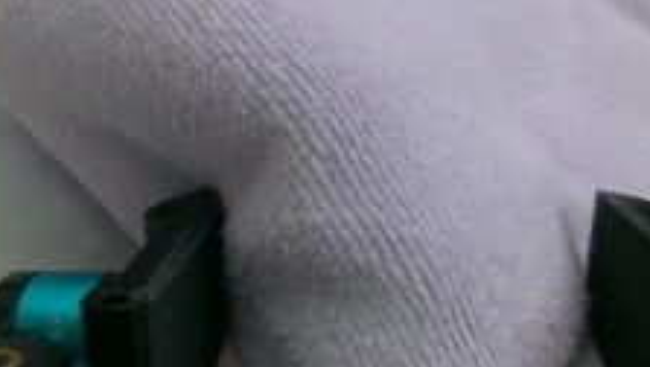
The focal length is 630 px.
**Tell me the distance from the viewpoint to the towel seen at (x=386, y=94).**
8.4 cm

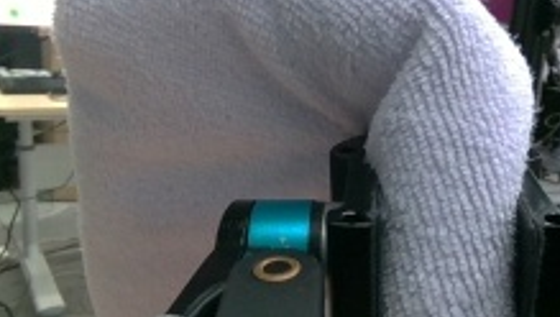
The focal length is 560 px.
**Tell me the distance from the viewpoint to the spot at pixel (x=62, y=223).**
235.5 cm

